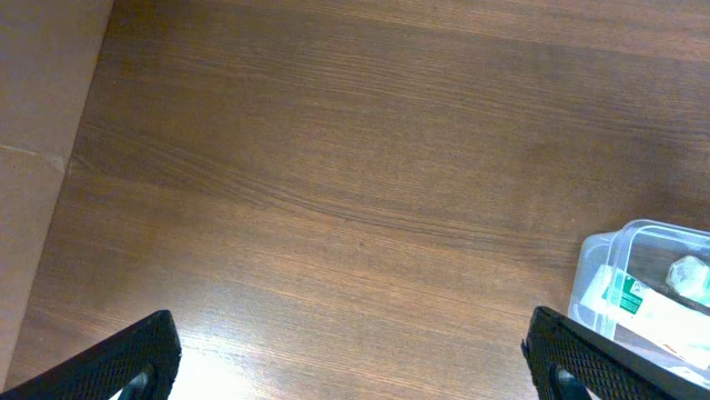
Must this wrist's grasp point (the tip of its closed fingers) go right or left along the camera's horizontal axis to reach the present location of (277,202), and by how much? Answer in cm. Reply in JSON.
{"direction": "left", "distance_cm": 10.2}

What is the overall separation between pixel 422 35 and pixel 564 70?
0.184 metres

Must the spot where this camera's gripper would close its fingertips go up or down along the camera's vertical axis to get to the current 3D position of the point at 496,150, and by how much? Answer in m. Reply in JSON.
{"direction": "up", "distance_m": 0.096}

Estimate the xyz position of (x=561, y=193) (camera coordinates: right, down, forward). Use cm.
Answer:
(24.6, -0.9, 42.9)

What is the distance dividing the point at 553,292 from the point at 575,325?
1.279ft

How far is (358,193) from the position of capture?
1.510 feet

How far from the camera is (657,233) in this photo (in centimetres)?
33.9

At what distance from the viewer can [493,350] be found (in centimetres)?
41.8

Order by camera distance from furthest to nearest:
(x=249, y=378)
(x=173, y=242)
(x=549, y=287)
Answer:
1. (x=173, y=242)
2. (x=249, y=378)
3. (x=549, y=287)

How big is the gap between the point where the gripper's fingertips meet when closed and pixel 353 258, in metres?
0.358

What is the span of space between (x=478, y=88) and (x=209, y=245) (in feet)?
1.331

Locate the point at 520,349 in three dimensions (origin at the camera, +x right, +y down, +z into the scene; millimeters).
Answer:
(190, 172, 415)

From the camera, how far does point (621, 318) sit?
374 mm

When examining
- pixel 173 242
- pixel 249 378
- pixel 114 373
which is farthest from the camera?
pixel 173 242

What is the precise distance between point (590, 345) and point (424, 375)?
39.6cm

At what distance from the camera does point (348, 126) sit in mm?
473

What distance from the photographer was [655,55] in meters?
0.435

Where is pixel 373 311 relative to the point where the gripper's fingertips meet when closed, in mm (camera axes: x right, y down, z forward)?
(21, 101, 346)

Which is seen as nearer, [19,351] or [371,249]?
[371,249]

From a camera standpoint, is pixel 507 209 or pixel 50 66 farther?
pixel 50 66

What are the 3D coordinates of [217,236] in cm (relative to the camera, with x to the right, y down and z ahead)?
(-18.4, 4.6, 47.8)

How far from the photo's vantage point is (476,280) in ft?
1.410

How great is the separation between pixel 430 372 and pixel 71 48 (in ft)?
2.116

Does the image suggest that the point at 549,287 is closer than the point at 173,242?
Yes

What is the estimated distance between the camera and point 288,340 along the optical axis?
44.9cm

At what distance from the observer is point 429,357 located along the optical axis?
16.78 inches

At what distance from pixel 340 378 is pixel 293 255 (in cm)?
16.0
